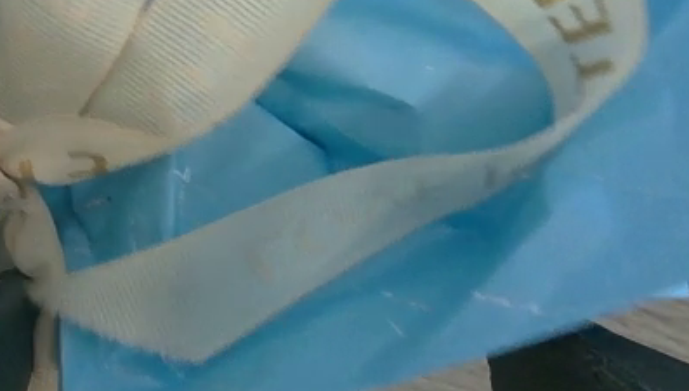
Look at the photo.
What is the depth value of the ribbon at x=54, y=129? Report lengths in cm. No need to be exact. Its depth is about 11 cm.
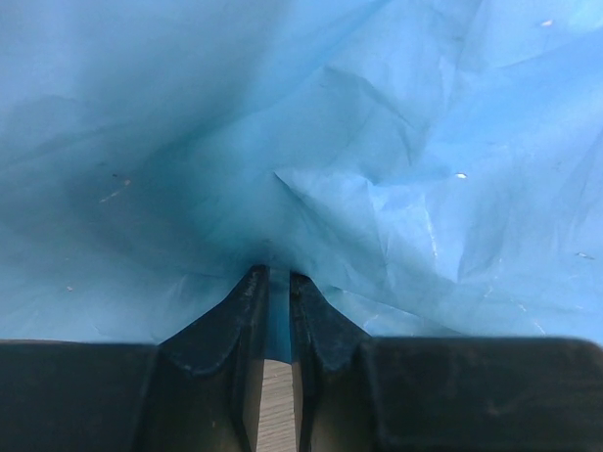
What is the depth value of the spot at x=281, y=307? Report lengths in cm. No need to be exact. Its depth is about 15 cm.
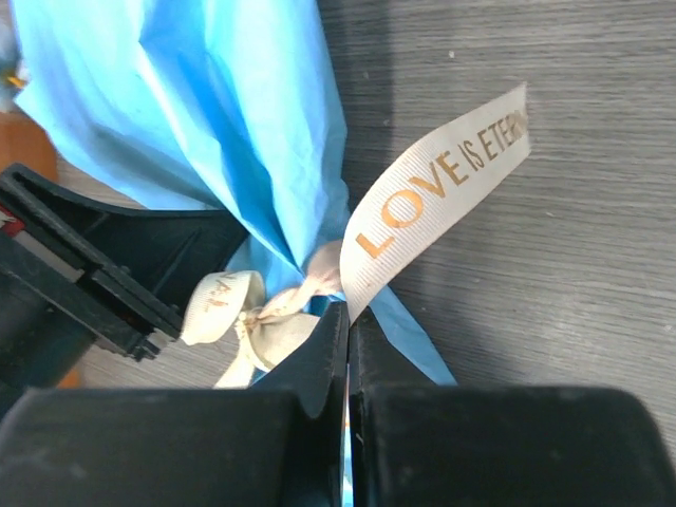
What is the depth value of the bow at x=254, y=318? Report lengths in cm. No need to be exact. Its depth is about 22 cm.
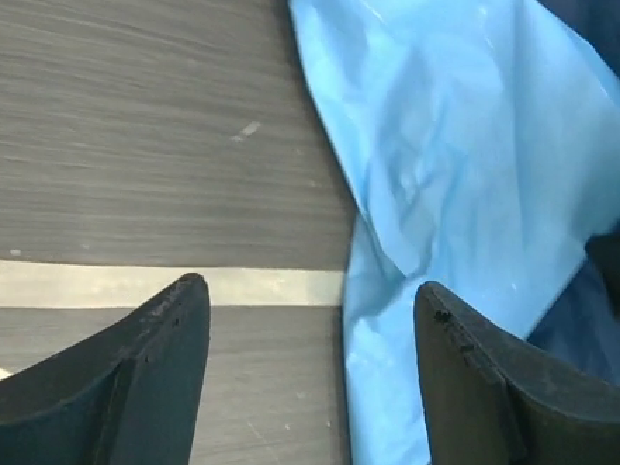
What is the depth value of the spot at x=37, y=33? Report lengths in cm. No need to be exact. Its depth is about 33 cm.
